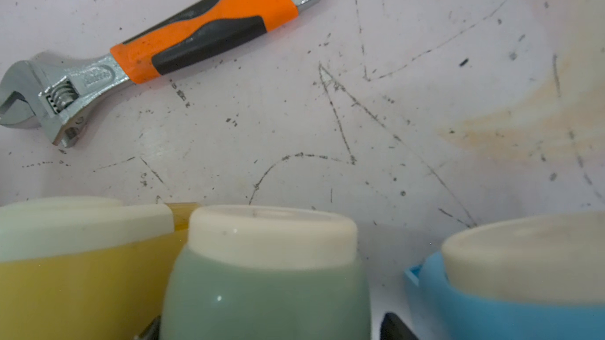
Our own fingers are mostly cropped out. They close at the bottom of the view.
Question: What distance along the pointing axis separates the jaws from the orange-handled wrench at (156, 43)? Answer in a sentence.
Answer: The fingertips would come level with the orange-handled wrench at (156, 43) after a forward move of 10.4 centimeters.

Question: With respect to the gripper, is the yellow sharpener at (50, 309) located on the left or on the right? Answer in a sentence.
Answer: The yellow sharpener at (50, 309) lies to the gripper's left.

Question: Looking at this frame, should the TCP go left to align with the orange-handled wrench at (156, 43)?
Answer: yep

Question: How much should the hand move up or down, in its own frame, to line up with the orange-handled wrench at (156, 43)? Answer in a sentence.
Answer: The up/down move of the end effector in its own frame that lines it up with the orange-handled wrench at (156, 43) is 7.0 centimeters up.

